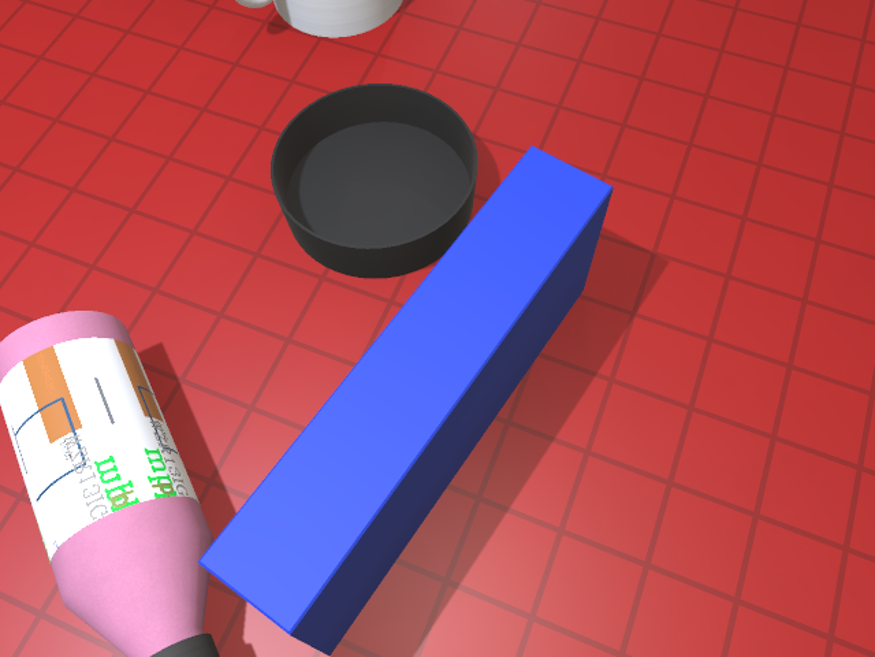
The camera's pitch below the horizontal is 63°.
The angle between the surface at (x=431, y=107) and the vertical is 4°.
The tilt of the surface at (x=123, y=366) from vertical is 30°.
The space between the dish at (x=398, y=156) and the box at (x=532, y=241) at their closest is 3 cm.
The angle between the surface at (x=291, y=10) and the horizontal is 86°.
